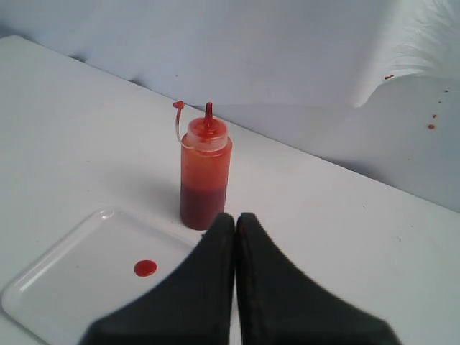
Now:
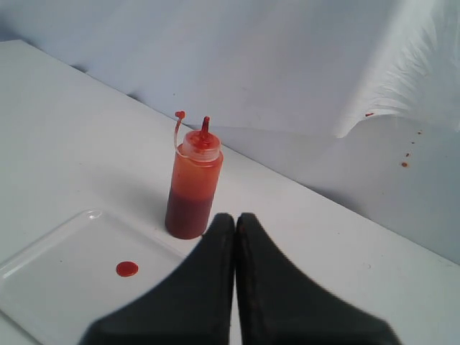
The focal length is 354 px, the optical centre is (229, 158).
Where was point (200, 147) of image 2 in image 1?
[205, 137]
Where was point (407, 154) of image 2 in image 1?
[434, 116]
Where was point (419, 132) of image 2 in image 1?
[446, 90]
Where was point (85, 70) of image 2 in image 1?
[84, 59]
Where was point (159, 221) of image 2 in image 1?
[174, 213]
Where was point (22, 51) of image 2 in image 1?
[18, 46]
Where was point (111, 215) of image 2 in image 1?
[123, 212]
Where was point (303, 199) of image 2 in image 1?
[323, 173]
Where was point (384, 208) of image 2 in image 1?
[411, 175]
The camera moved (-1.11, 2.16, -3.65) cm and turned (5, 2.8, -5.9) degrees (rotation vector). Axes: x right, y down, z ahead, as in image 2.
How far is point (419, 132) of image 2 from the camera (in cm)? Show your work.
Match in image 1: (446, 90)
Lens distortion: small
Without the rotation = (446, 90) rotated by (-5, -2.8, 5.9) degrees = (425, 144)
Disparity in y = 144 − 132 = 12 px
Pixels from centre = 144 − 158 = -14 px
Depth = (focal length × move down − pixels from centre × move ahead) ÷ disparity = (354 × 2.16 − (-14) × (-3.65)) ÷ 12 = (764.64 − 51.1) ÷ 12 = 713.54 ÷ 12 = 59.5 cm
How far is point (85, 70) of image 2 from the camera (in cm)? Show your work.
Match in image 1: (84, 59)
Lens distortion: small
Without the rotation = (84, 59) rotated by (-5, -2.8, 5.9) degrees = (76, 75)
Disparity in x = 76 − 85 = -9 px, too small to triangulate
Estimated depth ≈ 98.7 cm
